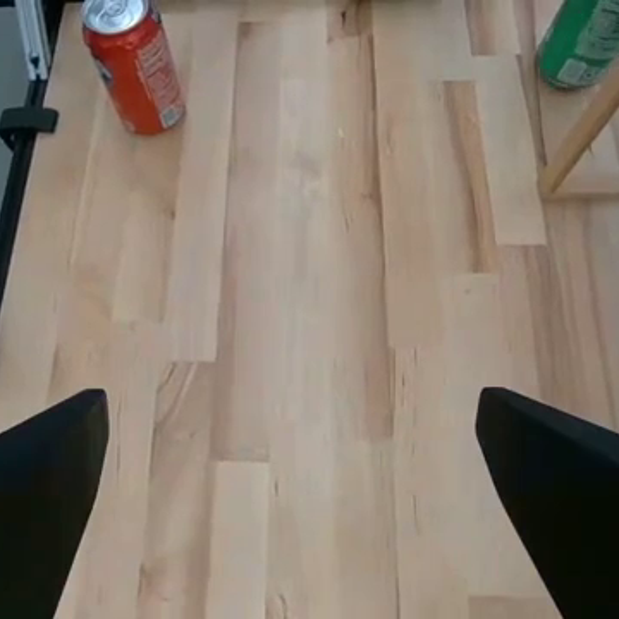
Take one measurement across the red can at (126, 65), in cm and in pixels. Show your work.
Physical size: about 6.1 cm
Edge pixels: (99, 73), (169, 53)
Apparent size = sqrt((169 - 99)^2 + (73 - 53)^2) = 73 px
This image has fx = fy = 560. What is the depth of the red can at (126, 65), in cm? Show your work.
Depth = focal length * physical size / apparent size = 560 * 6.1 / 73 = 46.8 cm
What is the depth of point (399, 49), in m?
0.552
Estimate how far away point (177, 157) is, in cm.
53.2
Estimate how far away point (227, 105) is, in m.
0.548
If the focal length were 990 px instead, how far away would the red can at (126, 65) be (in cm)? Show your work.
Depth = focal length * physical size / apparent size = 990 * 6.1 / 73 = 82.7 cm
